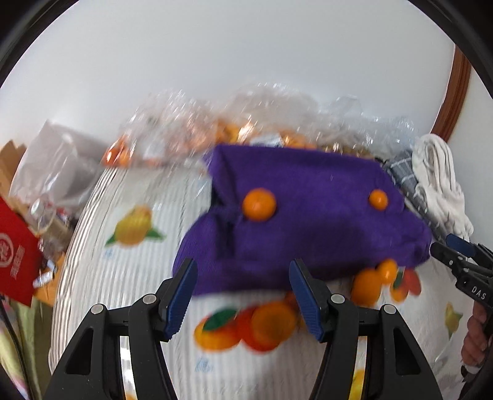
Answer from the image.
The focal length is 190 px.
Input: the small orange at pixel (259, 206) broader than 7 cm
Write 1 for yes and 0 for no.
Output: 0
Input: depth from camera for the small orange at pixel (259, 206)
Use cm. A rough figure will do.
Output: 22 cm
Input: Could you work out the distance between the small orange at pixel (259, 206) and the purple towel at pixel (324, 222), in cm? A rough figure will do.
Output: 10 cm
